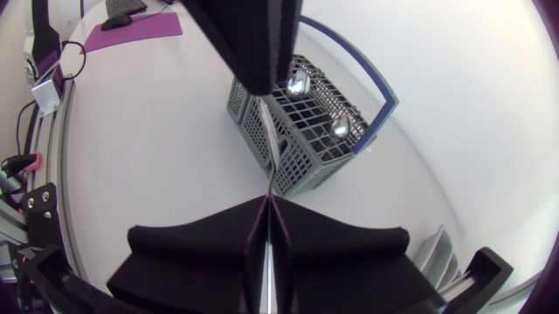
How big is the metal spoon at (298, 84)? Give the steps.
True span ≈ 3.1 cm
Endpoints: (287, 84), (310, 84)
Apparent span = 310 - 287 = 23 px
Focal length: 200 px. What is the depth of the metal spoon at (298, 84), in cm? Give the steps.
Distance from the camera = focal length * true span / apparent span = 200 * 3.1 / 23 = 27.0 cm
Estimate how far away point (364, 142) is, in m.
0.226
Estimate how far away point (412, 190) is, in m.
0.436
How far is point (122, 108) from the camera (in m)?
0.294
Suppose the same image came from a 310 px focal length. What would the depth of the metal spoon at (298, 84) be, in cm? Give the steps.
Distance from the camera = focal length * true span / apparent span = 310 * 3.1 / 23 = 41.8 cm
